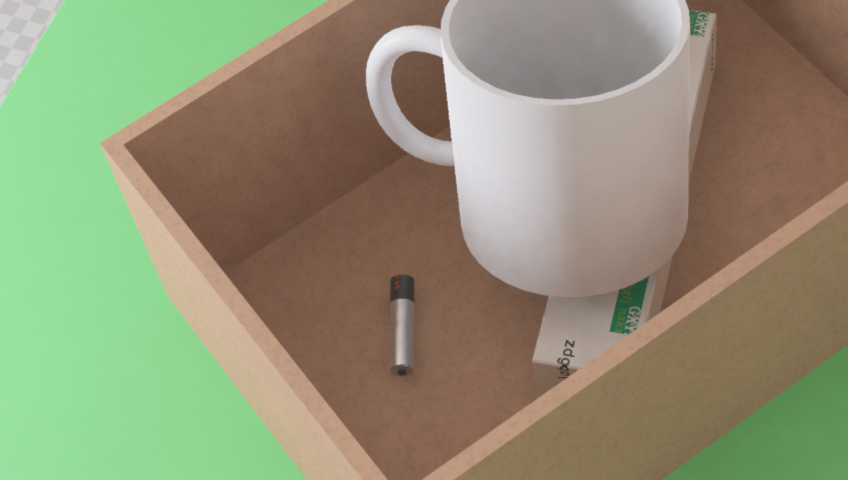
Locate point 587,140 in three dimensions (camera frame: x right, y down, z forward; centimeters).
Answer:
(5.9, -3.6, 69.8)

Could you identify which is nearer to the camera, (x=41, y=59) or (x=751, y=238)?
(x=751, y=238)

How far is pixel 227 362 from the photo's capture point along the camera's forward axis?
800 millimetres

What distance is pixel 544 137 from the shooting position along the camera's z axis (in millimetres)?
698

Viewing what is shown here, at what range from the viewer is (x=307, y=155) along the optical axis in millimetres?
826

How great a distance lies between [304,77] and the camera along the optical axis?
78.7 centimetres

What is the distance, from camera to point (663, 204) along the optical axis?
74.1 centimetres

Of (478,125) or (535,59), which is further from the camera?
(535,59)

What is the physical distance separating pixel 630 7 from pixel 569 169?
85mm

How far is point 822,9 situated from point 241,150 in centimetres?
25.7

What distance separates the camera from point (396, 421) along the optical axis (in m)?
0.80

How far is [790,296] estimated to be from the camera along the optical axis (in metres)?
0.73

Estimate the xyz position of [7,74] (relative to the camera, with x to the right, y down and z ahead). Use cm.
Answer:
(-37.0, -14.7, 172.7)

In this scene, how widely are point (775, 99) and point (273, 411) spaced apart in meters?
0.27

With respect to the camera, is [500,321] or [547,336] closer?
[547,336]

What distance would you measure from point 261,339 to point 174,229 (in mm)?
60

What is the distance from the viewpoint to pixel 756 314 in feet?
2.36

